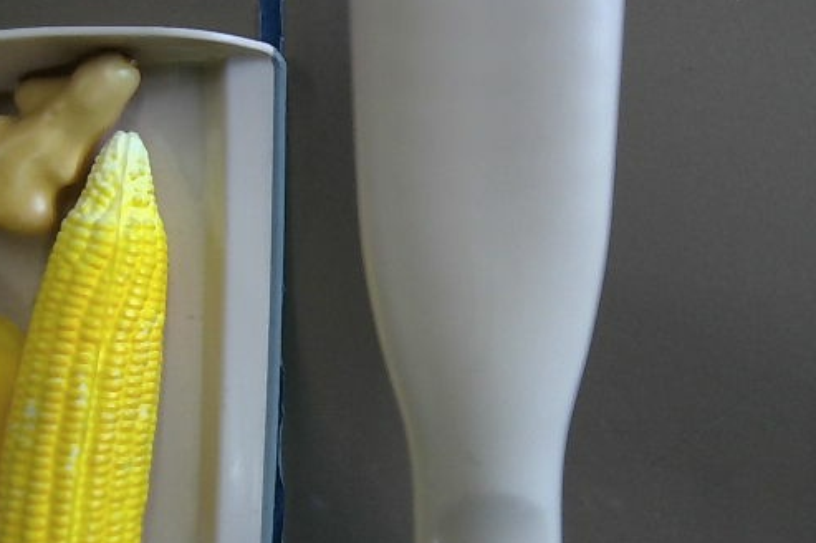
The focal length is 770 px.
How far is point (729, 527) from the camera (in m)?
0.314
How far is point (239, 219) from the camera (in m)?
0.284
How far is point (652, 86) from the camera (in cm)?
28.2
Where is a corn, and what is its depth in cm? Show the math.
Pixel: (76, 457)
Endpoints: (20, 368), (158, 387)
Apparent size = sqrt((158 - 20)**2 + (387 - 368)**2) = 139 px
Physical size ~ 4.4 cm
Depth = focal length * physical size / apparent size = 770 * 4.4 / 139 = 24.4 cm
